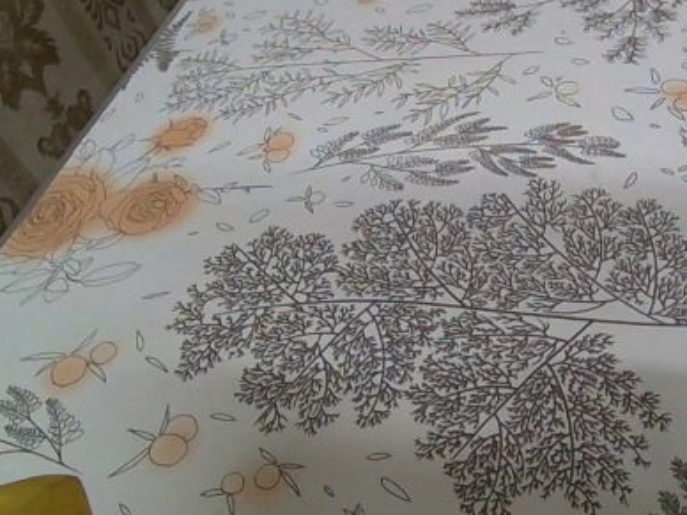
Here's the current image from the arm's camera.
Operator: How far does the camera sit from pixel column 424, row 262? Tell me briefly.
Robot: The estimated depth of pixel column 424, row 262 from the camera is 8.2 in.
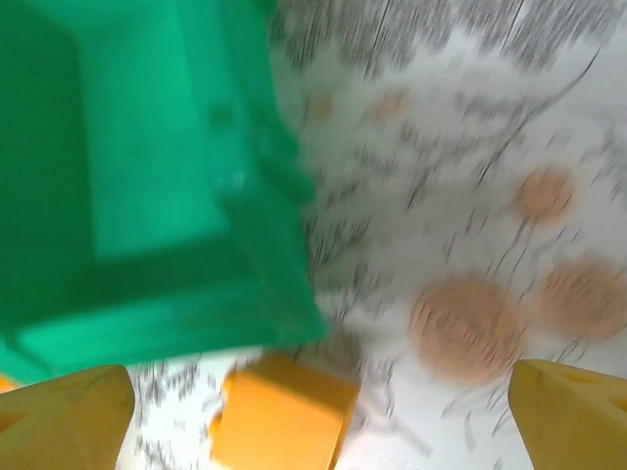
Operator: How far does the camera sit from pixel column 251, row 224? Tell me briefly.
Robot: The estimated depth of pixel column 251, row 224 from the camera is 3.5 in.
